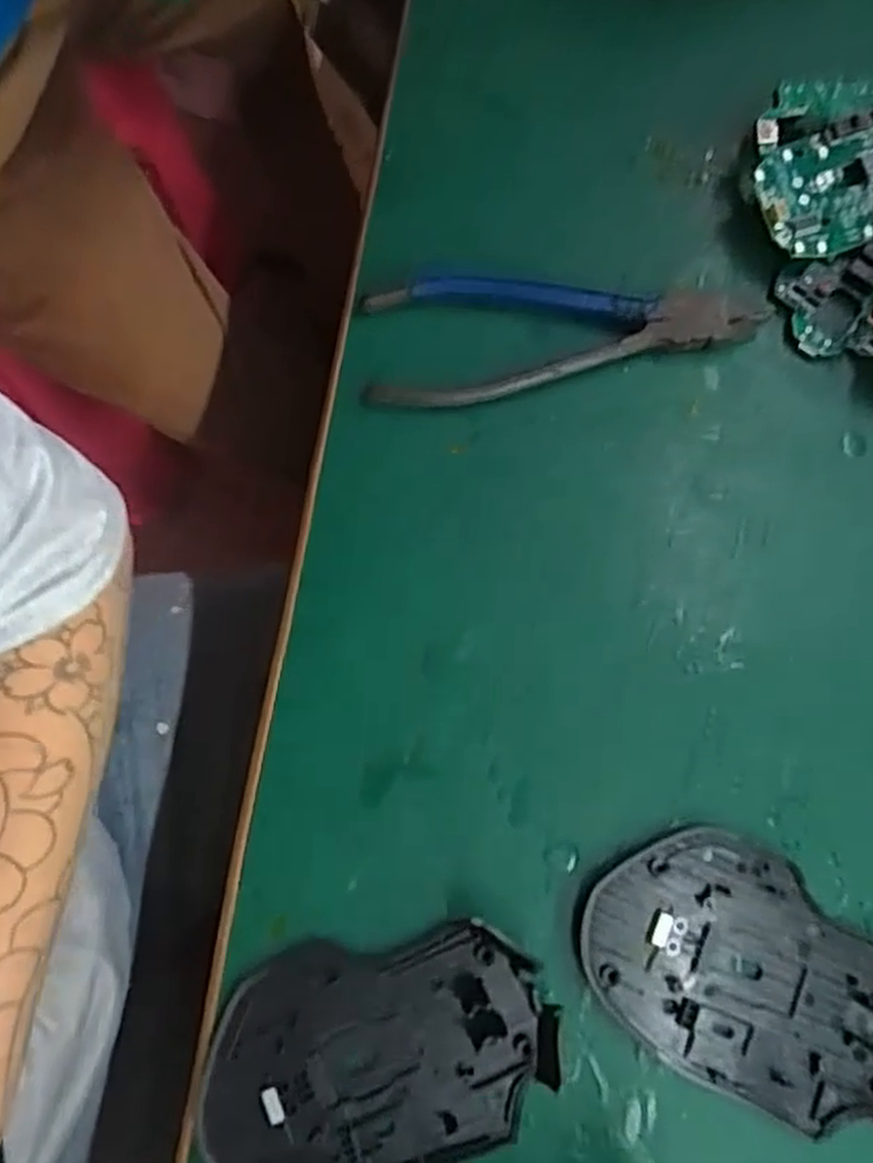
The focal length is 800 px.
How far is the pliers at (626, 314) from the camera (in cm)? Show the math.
Opposite edges: (360, 314), (769, 314)
Real size across the line of sight ~ 15.4 cm
Size in pixels = 769 - 360 = 409 px
Depth = focal length * real size / size in pixels = 800 * 15.4 / 409 = 30.1 cm
